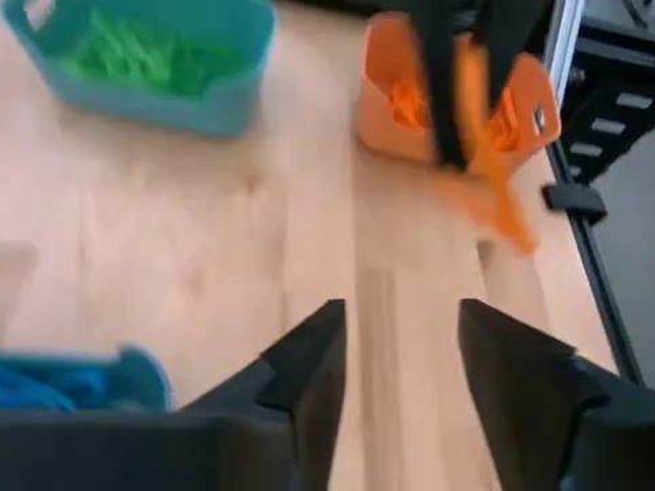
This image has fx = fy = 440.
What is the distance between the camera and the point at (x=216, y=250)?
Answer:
28.5 centimeters.
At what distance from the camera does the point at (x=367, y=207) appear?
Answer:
32.4 centimeters.
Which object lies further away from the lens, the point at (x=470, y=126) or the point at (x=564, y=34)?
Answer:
The point at (x=564, y=34).
